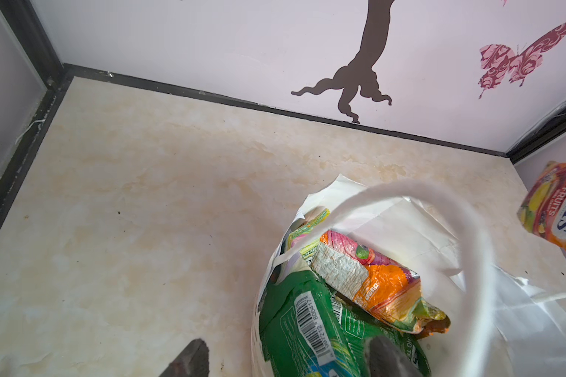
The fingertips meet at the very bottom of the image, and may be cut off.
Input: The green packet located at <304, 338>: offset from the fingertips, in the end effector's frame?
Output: The hand-frame displacement from the fingertips to the green packet located at <304, 338> is 11 millimetres to the right, 43 millimetres down and 40 millimetres forward.
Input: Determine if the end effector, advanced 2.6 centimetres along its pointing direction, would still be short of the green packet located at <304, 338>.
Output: Yes
